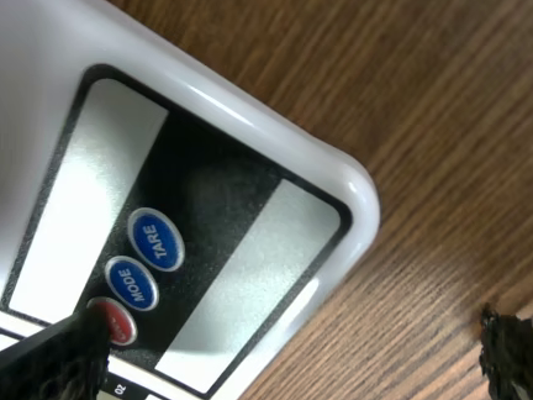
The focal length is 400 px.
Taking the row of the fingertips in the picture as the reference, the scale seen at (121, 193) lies above it.
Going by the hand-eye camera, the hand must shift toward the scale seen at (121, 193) up.
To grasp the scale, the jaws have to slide left.
